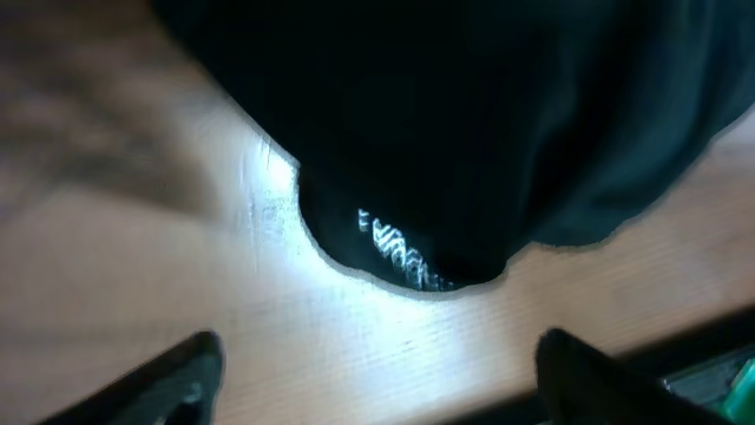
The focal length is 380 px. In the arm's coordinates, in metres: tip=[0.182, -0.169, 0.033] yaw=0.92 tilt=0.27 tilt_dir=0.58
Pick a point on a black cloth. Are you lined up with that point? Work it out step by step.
Black cloth: at (493, 119)
Where the gripper would land: (348, 255)
Error right in the image ≈ 0.041 m
Error up in the image ≈ 0.045 m
Image right, in the arm's axes = (cos(yaw), sin(yaw)) = (cos(0.92), sin(0.92)) = (0.606, 0.796)
Image up, in the arm's axes = (-sin(yaw), cos(yaw)) = (-0.796, 0.606)
Move = error right * image right + error up * image up = 0.041 * (0.606, 0.796) + 0.045 * (-0.796, 0.606) = (-0.011, 0.060) m
Target = tip + move = (0.182, -0.169) + (-0.011, 0.060) = (0.171, -0.109) m
Length of the move = sqrt((-0.011)^2 + 0.060^2) = 0.061 m
Lined up (within 0.02 m)? 0.061 >= 0.02, so no
